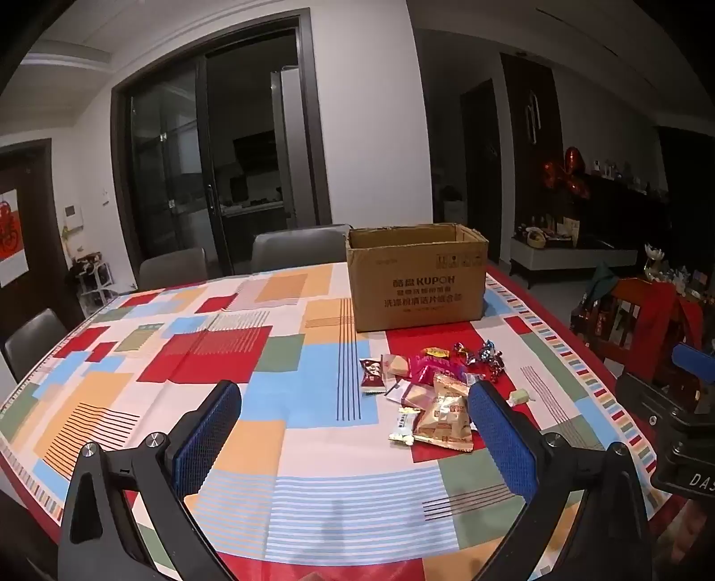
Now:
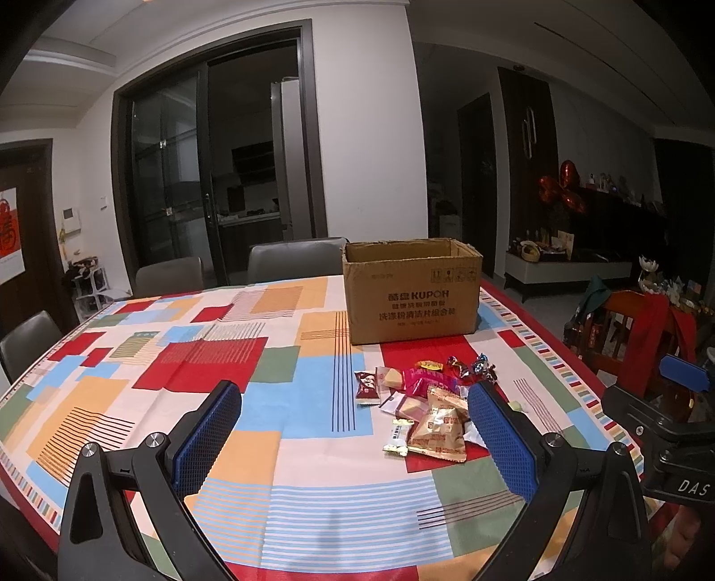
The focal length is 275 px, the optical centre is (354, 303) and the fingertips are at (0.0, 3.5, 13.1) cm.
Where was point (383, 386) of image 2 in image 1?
[389, 374]
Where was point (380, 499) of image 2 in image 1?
[385, 490]
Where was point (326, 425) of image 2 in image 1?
[331, 414]
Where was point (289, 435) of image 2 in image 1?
[294, 425]
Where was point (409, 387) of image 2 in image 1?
[414, 374]
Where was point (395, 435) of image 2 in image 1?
[401, 424]
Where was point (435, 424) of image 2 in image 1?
[442, 412]
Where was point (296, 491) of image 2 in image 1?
[301, 482]
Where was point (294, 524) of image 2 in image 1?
[298, 516]
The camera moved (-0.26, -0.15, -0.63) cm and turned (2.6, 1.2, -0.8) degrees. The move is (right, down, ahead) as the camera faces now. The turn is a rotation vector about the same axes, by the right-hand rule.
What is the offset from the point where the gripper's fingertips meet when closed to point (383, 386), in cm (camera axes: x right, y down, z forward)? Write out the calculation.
In image 1: (389, 374)
Lens distortion: small
With the camera's turn undone = (389, 374) rotated by (-2.6, -1.2, 0.8) degrees = (382, 388)
Shift in y = 388 - 386 = 2 px, too small to triangulate
Depth ≈ 38.2 cm
Right of the camera ≈ 4.2 cm
Down from the camera ≈ 11.9 cm
From the fingertips = (right, down, depth) - fingertips = (4.2, 11.9, 38.2) - (0.0, 3.5, 13.1) = (4.2, 8.4, 25.1) cm
Between the fingers? no
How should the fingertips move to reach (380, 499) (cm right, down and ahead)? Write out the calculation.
In image 1: (385, 490)
Lens distortion: too large to triangulate
Depth ≈ 21.7 cm
Right of the camera ≈ 2.6 cm
Down from the camera ≈ 19.0 cm
From the fingertips = (right, down, depth) - fingertips = (2.6, 19.0, 21.7) - (0.0, 3.5, 13.1) = (2.6, 15.5, 8.6) cm
Between the fingers? no
